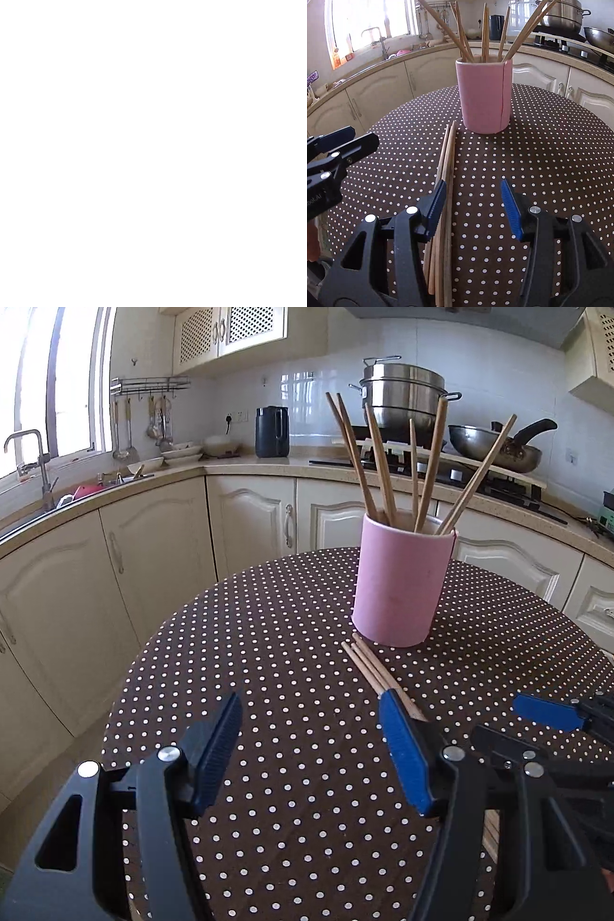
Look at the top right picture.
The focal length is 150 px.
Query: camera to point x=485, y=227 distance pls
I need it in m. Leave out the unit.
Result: 0.131
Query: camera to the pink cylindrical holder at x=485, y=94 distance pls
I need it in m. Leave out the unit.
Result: 0.177
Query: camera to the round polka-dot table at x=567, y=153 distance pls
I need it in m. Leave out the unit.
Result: 0.172
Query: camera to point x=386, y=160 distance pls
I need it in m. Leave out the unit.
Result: 0.217
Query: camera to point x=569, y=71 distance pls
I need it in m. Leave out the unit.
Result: 0.384
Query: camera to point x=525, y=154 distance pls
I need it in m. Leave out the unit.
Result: 0.185
